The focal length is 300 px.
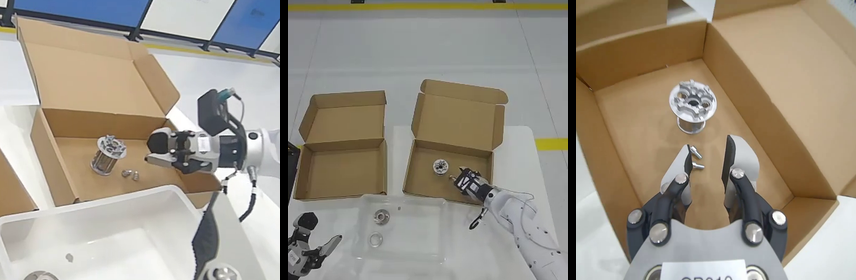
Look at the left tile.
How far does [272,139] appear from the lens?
21.21 inches

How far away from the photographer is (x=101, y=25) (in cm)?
261.5

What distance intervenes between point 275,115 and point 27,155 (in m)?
2.874

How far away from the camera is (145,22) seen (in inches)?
114.91

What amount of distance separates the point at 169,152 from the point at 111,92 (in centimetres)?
20.5

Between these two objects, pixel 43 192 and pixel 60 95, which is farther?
pixel 60 95

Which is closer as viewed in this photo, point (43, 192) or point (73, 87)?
point (43, 192)

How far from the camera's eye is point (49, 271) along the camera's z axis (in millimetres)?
372

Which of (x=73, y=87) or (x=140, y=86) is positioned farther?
(x=140, y=86)

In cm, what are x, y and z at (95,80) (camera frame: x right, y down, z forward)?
(-9.5, -12.9, 66.5)

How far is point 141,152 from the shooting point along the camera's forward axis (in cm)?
67.8

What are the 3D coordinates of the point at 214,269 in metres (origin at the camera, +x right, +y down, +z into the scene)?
(0.021, 0.037, 0.088)

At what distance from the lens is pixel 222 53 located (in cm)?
392.9

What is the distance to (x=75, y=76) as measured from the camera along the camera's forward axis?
0.634 meters

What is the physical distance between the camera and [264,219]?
0.715m

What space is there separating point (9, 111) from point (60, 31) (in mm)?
226

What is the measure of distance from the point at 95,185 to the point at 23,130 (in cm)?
17.9

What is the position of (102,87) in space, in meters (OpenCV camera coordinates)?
(-0.080, -0.113, 0.660)

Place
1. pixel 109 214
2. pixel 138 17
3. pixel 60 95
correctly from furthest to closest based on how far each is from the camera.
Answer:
pixel 138 17 → pixel 60 95 → pixel 109 214

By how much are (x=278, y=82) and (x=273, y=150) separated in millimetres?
3688

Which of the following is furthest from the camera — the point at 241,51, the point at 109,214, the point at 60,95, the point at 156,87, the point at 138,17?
the point at 241,51

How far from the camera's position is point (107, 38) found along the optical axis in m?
0.758

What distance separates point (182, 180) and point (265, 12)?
3.826m
